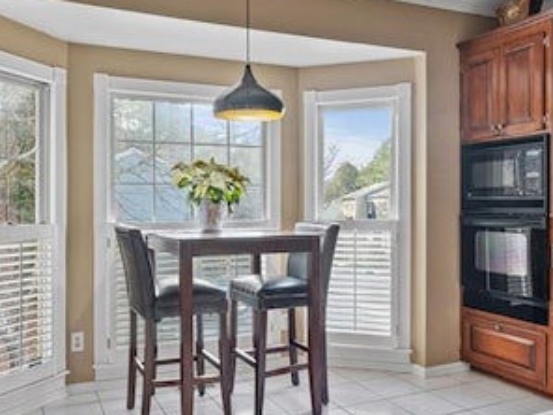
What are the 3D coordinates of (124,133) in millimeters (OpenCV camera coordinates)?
(-1044, -503, 3832)

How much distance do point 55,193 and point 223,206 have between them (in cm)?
106

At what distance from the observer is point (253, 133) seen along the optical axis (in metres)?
4.29

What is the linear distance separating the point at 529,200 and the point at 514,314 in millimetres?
759

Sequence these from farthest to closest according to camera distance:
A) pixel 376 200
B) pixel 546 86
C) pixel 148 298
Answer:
1. pixel 376 200
2. pixel 546 86
3. pixel 148 298

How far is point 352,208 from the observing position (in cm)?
430

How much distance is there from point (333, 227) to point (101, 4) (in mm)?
1765

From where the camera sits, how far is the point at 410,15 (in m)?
3.98

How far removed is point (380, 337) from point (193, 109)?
2130 millimetres

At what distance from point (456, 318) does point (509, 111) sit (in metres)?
1.49

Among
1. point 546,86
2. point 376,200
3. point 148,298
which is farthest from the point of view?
point 376,200

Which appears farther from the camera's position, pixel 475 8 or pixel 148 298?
pixel 475 8

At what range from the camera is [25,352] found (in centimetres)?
327

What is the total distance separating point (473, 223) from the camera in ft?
13.4

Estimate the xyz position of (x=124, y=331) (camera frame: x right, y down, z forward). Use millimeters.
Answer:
(-1037, 840, 3807)

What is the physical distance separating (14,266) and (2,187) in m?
0.46

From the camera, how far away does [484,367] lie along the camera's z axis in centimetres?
407

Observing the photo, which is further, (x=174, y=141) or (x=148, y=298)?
(x=174, y=141)

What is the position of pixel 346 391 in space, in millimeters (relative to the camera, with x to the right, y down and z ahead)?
(443, 1192, 3750)

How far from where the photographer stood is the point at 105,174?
3700mm

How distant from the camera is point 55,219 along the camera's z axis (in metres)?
3.46

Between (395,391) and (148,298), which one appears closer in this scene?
(148,298)

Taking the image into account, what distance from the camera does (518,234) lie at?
375 centimetres
